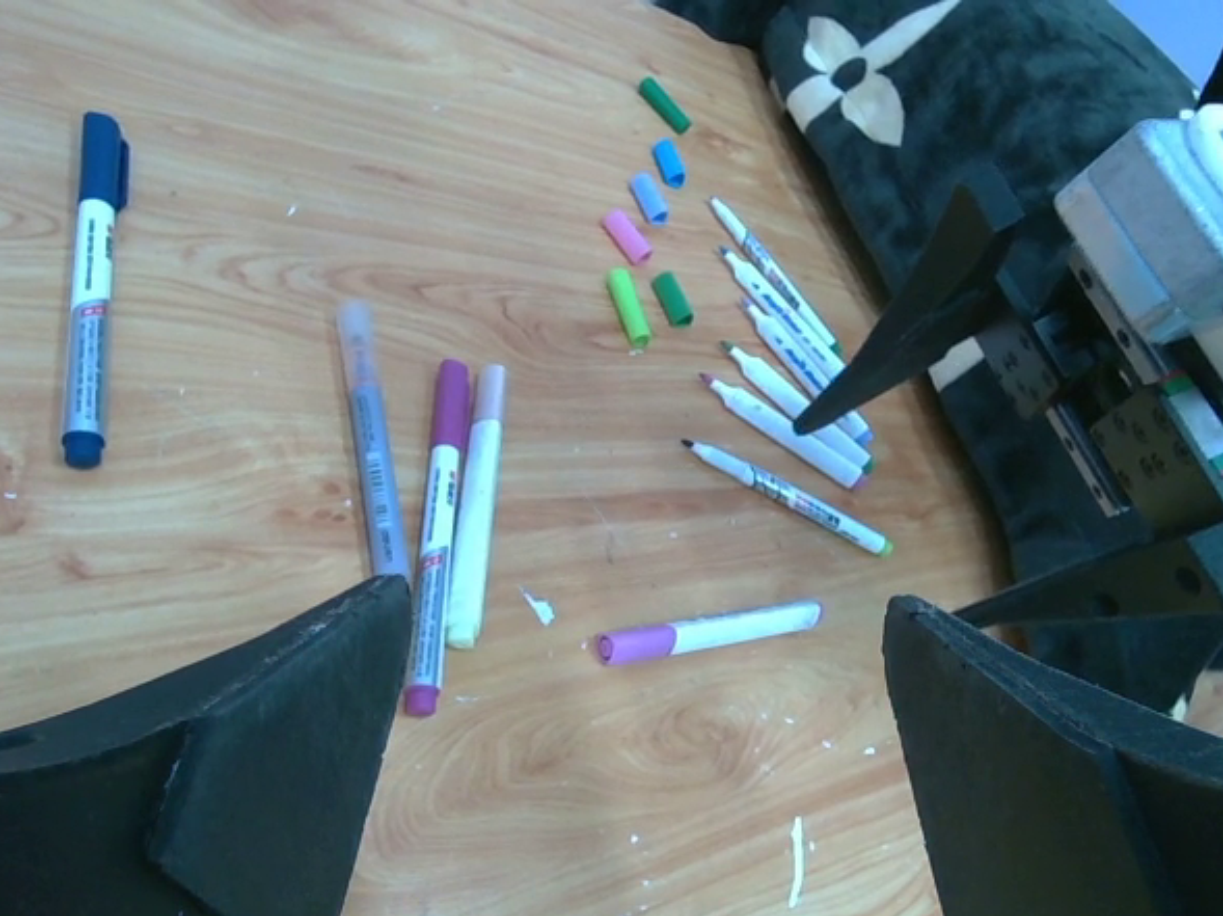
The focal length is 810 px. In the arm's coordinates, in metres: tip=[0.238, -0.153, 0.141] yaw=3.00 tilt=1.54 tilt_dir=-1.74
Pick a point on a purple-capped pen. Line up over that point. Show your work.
Purple-capped pen: at (453, 374)
Going straight down, the gripper lands at: (403, 799)
Error right in the picture: about -0.017 m, after correcting for the viewing angle (in raw pixels, the point is right of the landing spot)
Error up in the picture: about 0.157 m
Picture right, in the arm's axes = (cos(yaw), sin(yaw)) = (cos(3.00), sin(3.00)) = (-0.990, 0.141)
Picture up, in the arm's axes = (-sin(yaw), cos(yaw)) = (-0.141, -0.990)
Move = error right * picture right + error up * picture up = -0.017 * (-0.990, 0.141) + 0.157 * (-0.141, -0.990) = (-0.005, -0.158) m
Target = tip + move = (0.238, -0.153) + (-0.005, -0.158) = (0.233, -0.311) m
Length of the move = sqrt((-0.005)^2 + (-0.158)^2) = 0.158 m
Lined up to begin with (within 0.02 m)? 0.158 >= 0.02, so no
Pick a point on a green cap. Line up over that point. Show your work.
Green cap: at (669, 291)
Going straight down, the gripper lands at: (403, 799)
Error right in the picture: about 0.083 m
Error up in the picture: about 0.280 m
Picture right, in the arm's axes = (cos(yaw), sin(yaw)) = (cos(3.00), sin(3.00)) = (-0.990, 0.141)
Picture up, in the arm's axes = (-sin(yaw), cos(yaw)) = (-0.141, -0.990)
Move = error right * picture right + error up * picture up = 0.083 * (-0.990, 0.141) + 0.280 * (-0.141, -0.990) = (-0.122, -0.265) m
Target = tip + move = (0.238, -0.153) + (-0.122, -0.265) = (0.116, -0.418) m
Length of the move = sqrt((-0.122)^2 + (-0.265)^2) = 0.292 m
Lined up to begin with (within 0.02 m)? 0.292 >= 0.02, so no
